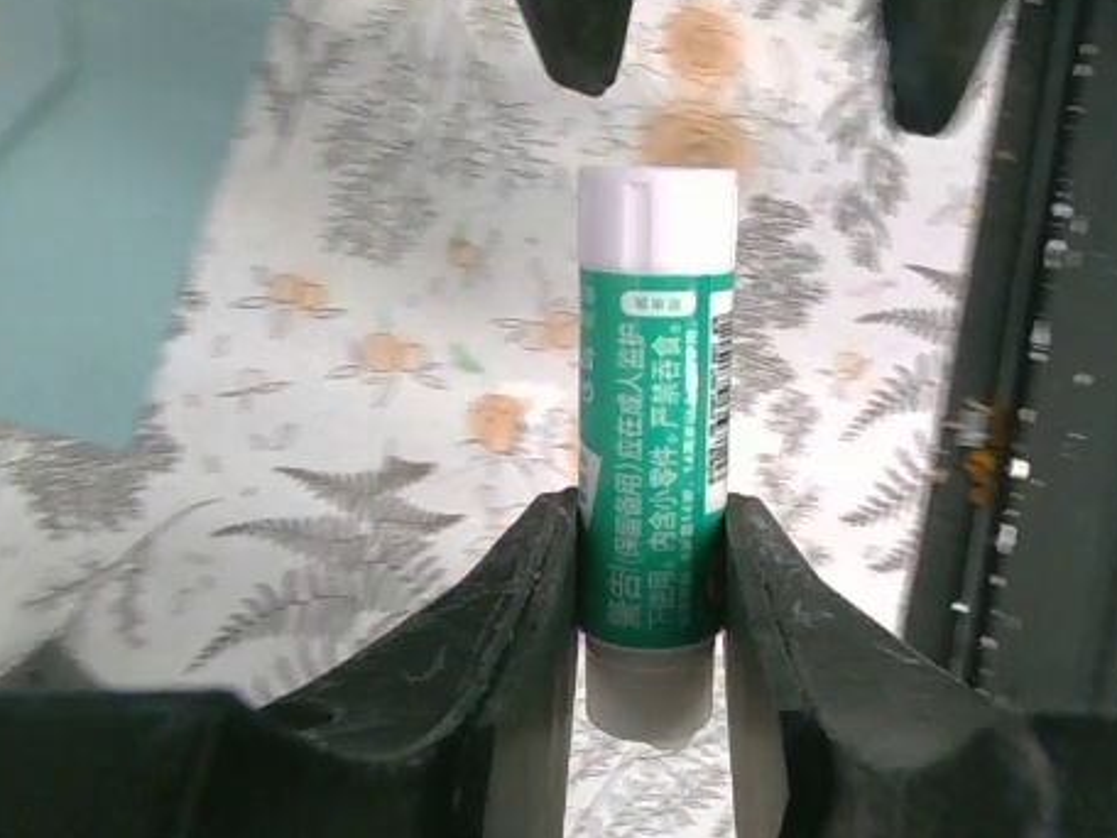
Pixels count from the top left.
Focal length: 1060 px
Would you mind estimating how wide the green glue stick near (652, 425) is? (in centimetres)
Approximately 1.8 centimetres.
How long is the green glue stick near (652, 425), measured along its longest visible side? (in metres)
Approximately 0.073 metres.
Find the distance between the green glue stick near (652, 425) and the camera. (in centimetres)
Approximately 12.7 centimetres.
